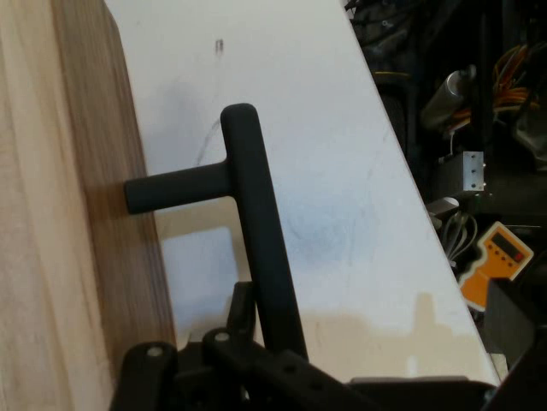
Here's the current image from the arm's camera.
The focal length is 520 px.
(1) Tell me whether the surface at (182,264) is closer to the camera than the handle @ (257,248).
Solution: No
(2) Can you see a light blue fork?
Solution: No
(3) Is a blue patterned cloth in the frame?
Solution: No
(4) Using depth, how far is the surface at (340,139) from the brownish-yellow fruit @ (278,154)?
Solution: Not in the image
